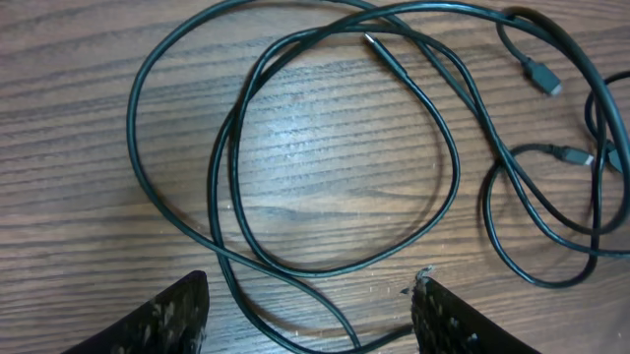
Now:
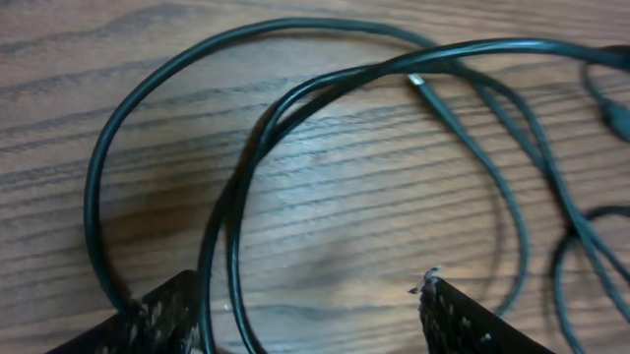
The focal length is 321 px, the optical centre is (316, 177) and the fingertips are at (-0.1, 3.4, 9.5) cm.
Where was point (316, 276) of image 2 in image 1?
[296, 187]
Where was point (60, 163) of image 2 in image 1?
[108, 96]
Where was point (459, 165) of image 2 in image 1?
[407, 107]
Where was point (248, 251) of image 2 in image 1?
[244, 165]
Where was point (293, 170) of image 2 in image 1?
[278, 106]
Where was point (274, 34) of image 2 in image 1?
[261, 3]
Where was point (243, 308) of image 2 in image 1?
[242, 208]
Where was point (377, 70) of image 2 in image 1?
[336, 25]
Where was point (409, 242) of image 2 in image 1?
[368, 165]
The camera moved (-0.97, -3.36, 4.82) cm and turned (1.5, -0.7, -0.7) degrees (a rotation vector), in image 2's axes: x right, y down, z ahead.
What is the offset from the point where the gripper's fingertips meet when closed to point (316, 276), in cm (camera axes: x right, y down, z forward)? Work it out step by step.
Match in image 1: (296, 187)
Lens distortion: small
Without the rotation = (296, 187) rotated by (-1.5, 0.7, 0.7) degrees = (300, 195)
Parallax in y = 195 - 276 = -81 px
Pixels from centre = 195 - 177 = 18 px
Depth = (focal length × move down - pixels from centre × move ahead) / parallax = (321 × (-3.36) - 18 × 4.82) / (-81) = (-1078.56 - 86.76) / (-81) = -1165.32 / (-81) = 14.4 cm
Right of the camera = (x - centre x) × depth / focal length = (316 - 316) × 14.4 / 321 = 0.0 cm
Down from the camera = (y - centre y) × depth / focal length = (276 - 177) × 14.4 / 321 = 4.4 cm
From the fingertips = (right, down, depth) - fingertips = (0.0, 4.4, 14.4) - (-0.1, 3.4, 9.5) = (0.1, 1.0, 4.9) cm
Would closing now pinch that exact spot? no
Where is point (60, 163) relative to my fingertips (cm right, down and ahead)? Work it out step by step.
Match in image 1: (108, 96)
Lens distortion: small
Without the rotation = (108, 96) rotated by (-1.5, 0.7, 0.7) degrees = (116, 103)
Parallax in y = 103 - 163 = -60 px
Pixels from centre = 103 - 177 = -74 px
Depth = (focal length × move down - pixels from centre × move ahead) / parallax = (321 × (-3.36) - (-74) × 4.82) / (-60) = (-1078.56 - (-356.68)) / (-60) = -721.88 / (-60) = 12.0 cm
Right of the camera ≈ -9.7 cm
Down from the camera ≈ -0.5 cm
From the fingertips = (right, down, depth) - fingertips = (-9.7, -0.5, 12.0) - (-0.1, 3.4, 9.5) = (-9.6, -3.9, 2.5) cm
Would closing now pinch that exact spot? no
